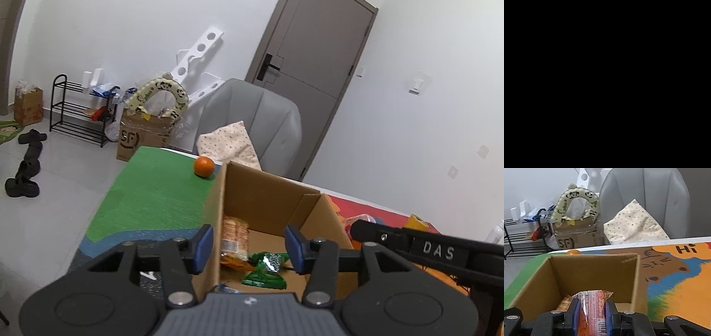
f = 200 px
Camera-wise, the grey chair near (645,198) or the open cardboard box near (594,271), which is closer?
The open cardboard box.

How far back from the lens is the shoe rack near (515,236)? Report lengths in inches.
88 in.

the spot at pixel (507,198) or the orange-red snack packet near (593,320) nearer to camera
The orange-red snack packet near (593,320).

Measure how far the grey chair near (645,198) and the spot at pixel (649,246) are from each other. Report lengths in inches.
23 in.

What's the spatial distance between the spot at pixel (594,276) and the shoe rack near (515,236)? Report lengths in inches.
86 in.

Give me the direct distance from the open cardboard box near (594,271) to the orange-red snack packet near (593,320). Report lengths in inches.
9 in.

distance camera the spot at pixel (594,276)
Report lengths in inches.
13 in.

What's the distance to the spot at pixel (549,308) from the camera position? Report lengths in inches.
13 in.

